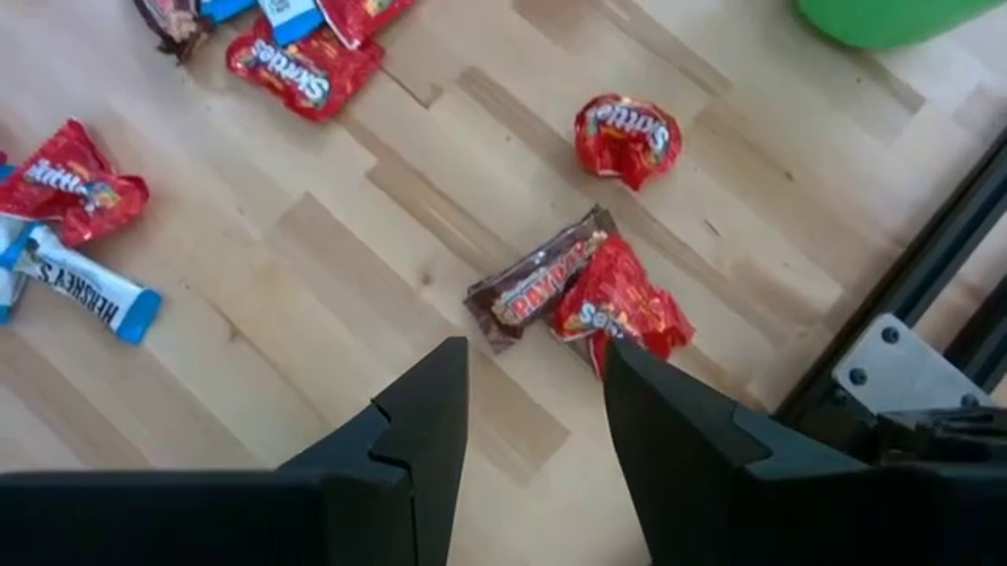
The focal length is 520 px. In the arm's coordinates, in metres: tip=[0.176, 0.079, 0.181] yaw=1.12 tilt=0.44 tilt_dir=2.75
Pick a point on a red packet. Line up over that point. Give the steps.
Red packet: pixel (622, 308)
Going straight down, the gripper lands at: (527, 334)
Error right in the image ≈ 0.052 m
Error up in the image ≈ 0.015 m
Image right, in the arm's axes = (cos(yaw), sin(yaw)) = (cos(1.12), sin(1.12)) = (0.436, 0.900)
Image up, in the arm's axes = (-sin(yaw), cos(yaw)) = (-0.900, 0.436)
Move = error right × image right + error up × image up = 0.052 × (0.436, 0.900) + 0.015 × (-0.900, 0.436) = (0.009, 0.053) m
Goal = tip + move = (0.176, 0.079) + (0.009, 0.053) = (0.185, 0.132) m
Distance to move = √(0.009² + 0.053²) = 0.054 m
Lined up before the move (within 0.02 m)? 0.054 ≥ 0.02, so no
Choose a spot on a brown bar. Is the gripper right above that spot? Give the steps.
Brown bar: pixel (535, 283)
Going straight down, the gripper lands at: (527, 334)
Error right in the image ≈ 0.005 m
Error up in the image ≈ 0.029 m
Image right, in the arm's axes = (cos(yaw), sin(yaw)) = (cos(1.12), sin(1.12)) = (0.436, 0.900)
Image up, in the arm's axes = (-sin(yaw), cos(yaw)) = (-0.900, 0.436)
Move = error right × image right + error up × image up = 0.005 × (0.436, 0.900) + 0.029 × (-0.900, 0.436) = (-0.024, 0.017) m
Goal = tip + move = (0.176, 0.079) + (-0.024, 0.017) = (0.152, 0.096) m
Distance to move = √((-0.024)² + 0.017²) = 0.029 m
Lined up (within 0.02 m)? 0.029 ≥ 0.02, so no
